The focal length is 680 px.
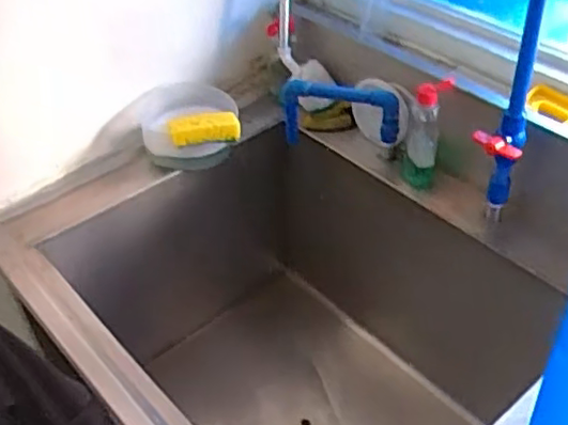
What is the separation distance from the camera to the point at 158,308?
129.8 cm

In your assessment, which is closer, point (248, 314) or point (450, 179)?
point (450, 179)

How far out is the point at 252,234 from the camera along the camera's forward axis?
4.151 ft

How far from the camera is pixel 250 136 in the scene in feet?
3.78

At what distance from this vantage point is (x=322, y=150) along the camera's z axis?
1.11 meters

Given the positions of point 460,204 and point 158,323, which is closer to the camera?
point 460,204

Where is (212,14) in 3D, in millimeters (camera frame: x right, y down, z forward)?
(-125, -345, 1182)

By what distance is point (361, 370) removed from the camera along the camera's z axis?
1.23m

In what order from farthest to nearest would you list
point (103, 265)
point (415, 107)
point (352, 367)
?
1. point (352, 367)
2. point (103, 265)
3. point (415, 107)

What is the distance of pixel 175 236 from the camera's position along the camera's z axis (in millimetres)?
1276

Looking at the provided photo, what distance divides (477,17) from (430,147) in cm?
24.4

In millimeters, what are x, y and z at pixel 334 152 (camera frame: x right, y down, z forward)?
(82, -98, 1097)

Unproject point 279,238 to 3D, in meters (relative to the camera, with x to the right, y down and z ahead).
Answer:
(-0.008, 0.049, 1.253)

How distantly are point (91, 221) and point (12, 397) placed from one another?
2.624 feet

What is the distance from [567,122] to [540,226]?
145 mm

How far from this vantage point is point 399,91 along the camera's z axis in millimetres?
1005

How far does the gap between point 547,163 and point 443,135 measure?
0.15 meters

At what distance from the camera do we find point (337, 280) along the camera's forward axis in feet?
4.06

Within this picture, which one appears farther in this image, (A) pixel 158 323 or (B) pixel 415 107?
(A) pixel 158 323

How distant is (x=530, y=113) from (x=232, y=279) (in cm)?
63.9

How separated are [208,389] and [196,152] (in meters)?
0.49

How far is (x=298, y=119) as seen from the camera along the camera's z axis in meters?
1.14

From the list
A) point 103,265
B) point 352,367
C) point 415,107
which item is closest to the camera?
point 415,107
